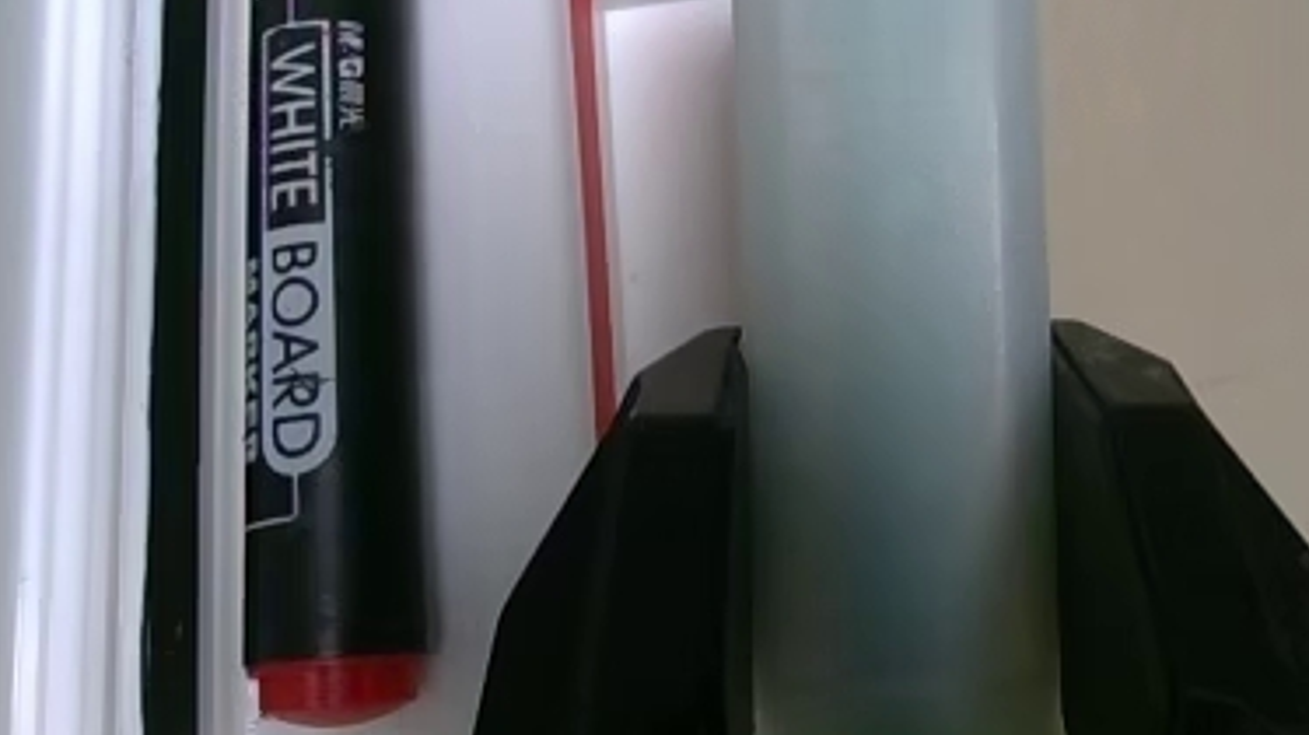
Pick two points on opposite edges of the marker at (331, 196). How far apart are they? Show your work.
Actual size ~ 1.7 cm
Opposite edges: (250, 196), (411, 196)
Size in pixels = 411 - 250 = 161 px
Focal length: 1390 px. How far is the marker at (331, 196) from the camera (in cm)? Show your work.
Distance from the camera = focal length * actual size / size in pixels = 1390 * 1.7 / 161 = 14.7 cm
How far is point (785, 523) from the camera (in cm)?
10.5
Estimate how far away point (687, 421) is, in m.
0.098
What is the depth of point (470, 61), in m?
0.166
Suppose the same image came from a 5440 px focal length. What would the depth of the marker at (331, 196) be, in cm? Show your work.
Distance from the camera = focal length * actual size / size in pixels = 5440 * 1.7 / 161 = 57.4 cm
